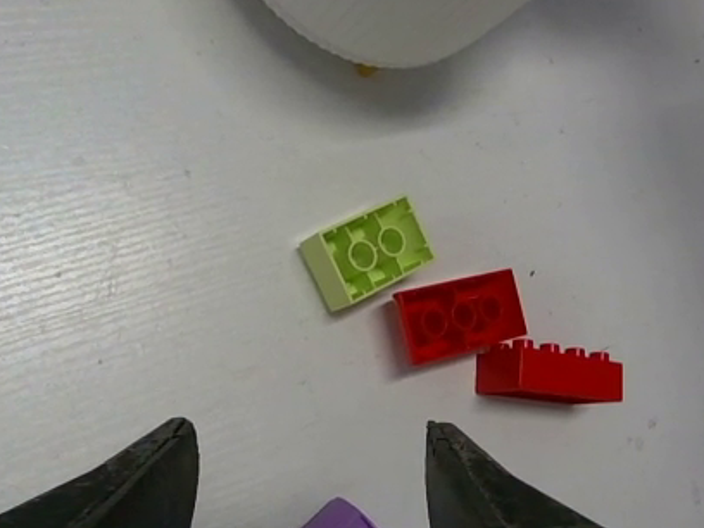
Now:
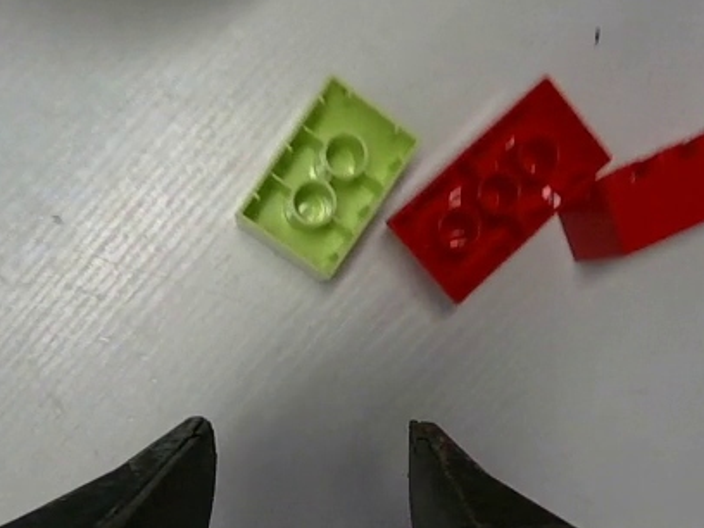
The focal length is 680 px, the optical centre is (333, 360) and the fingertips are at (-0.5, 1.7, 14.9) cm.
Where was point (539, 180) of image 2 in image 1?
[485, 322]
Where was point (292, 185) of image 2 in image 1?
[354, 239]
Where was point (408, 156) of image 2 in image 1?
[424, 264]
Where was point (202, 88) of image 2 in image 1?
[313, 159]
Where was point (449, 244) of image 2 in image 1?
[424, 329]
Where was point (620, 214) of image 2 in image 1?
[522, 365]
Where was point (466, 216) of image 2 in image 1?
[440, 318]
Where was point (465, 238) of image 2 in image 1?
[432, 332]
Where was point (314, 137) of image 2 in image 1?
[378, 221]
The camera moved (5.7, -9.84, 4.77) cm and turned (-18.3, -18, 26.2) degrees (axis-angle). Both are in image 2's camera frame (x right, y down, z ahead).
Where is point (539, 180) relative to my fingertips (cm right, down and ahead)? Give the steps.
In image 1: (485, 322)
Lens distortion: small
With the camera's turn undone = (485, 322) rotated by (18.3, 18, -26.2) degrees = (658, -60)
Parallax in y = -60 − 180 = -240 px
Pixels from centre = -60 − 360 = -420 px
Depth = (focal length × move down − pixels from centre × move ahead) / parallax = (680 × (-9.84) − (-420) × 4.77) / (-240) = (-6691.2 − (-2003.4)) / (-240) = -4687.8 / (-240) = 19.5 cm
Right of the camera = (x − centre x) × depth / focal length = (539 − 333) × 19.5 / 680 = 5.9 cm
Down from the camera = (y − centre y) × depth / focal length = (180 − 360) × 19.5 / 680 = -5.2 cm
From the fingertips = (right, down, depth) − fingertips = (5.9, -5.2, 19.5) − (-0.5, 1.7, 14.9) = (6.4, -6.9, 4.6) cm
Between the fingers? no
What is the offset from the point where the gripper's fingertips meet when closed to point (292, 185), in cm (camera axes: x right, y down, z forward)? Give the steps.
In image 1: (354, 239)
Lens distortion: small
With the camera's turn undone = (354, 239) rotated by (18.3, 18, -26.2) degrees = (464, -64)
Parallax in y = -64 − 185 = -249 px
Pixels from centre = -64 − 360 = -424 px
Depth = (focal length × move down − pixels from centre × move ahead) / parallax = (680 × (-9.84) − (-424) × 4.77) / (-249) = (-6691.2 − (-2022.48)) / (-249) = -4668.72 / (-249) = 18.7 cm
Right of the camera = (x − centre x) × depth / focal length = (292 − 333) × 18.7 / 680 = -1.1 cm
Down from the camera = (y − centre y) × depth / focal length = (185 − 360) × 18.7 / 680 = -4.8 cm
From the fingertips = (right, down, depth) − fingertips = (-1.1, -4.8, 18.7) − (-0.5, 1.7, 14.9) = (-0.6, -6.5, 3.8) cm
Between the fingers? no
